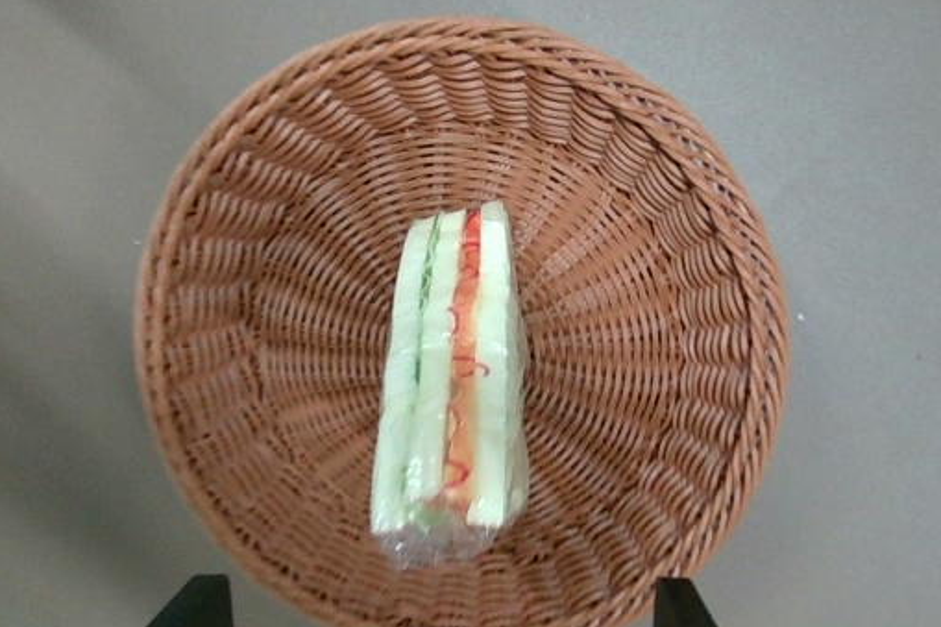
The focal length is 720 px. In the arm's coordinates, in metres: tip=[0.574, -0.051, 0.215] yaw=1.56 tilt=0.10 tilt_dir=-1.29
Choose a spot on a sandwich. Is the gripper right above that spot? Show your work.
Sandwich: at (450, 389)
Going straight down, the gripper lands at: (494, 445)
Offset right in the image ≈ -0.018 m
Offset up in the image ≈ 0.018 m
Image right, in the arm's axes = (cos(yaw), sin(yaw)) = (cos(1.56), sin(1.56)) = (0.011, 1.000)
Image up, in the arm's axes = (-sin(yaw), cos(yaw)) = (-1.000, 0.011)
Move = offset right × image right + offset up × image up = -0.018 × (0.011, 1.000) + 0.018 × (-1.000, 0.011) = (-0.018, -0.018) m
Goal = tip + move = (0.574, -0.051) + (-0.018, -0.018) = (0.556, -0.069) m
Length of the move = √((-0.018)² + (-0.018)²) = 0.025 m
Lined up (within 0.02 m)? 0.025 ≥ 0.02, so no
